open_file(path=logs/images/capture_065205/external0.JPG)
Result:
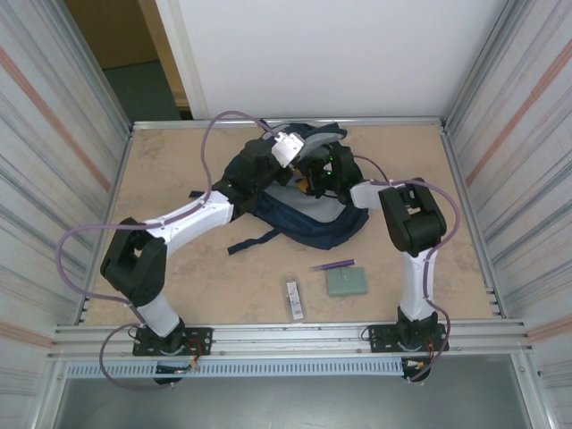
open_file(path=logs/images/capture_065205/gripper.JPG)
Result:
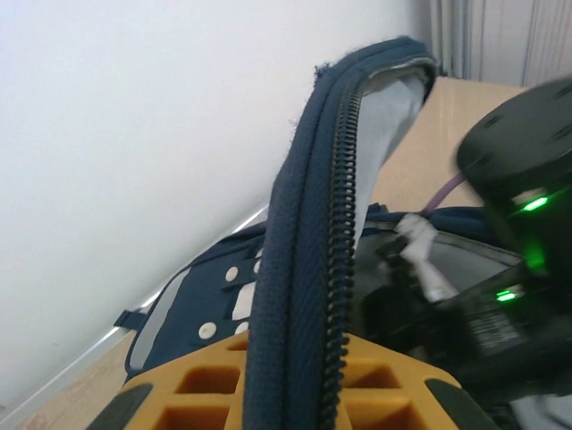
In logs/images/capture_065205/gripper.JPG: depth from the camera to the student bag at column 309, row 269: 6.4 centimeters
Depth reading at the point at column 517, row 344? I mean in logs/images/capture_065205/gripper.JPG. 15.4 centimeters
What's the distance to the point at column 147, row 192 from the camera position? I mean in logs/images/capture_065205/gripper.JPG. 47.0 centimeters
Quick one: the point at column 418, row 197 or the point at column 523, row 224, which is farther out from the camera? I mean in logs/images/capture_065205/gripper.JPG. The point at column 418, row 197
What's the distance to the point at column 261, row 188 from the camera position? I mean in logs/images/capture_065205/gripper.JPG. 58.7 centimeters
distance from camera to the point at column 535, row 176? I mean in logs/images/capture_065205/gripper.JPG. 11.8 centimeters
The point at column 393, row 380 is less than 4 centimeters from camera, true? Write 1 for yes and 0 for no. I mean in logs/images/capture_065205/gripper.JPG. 0
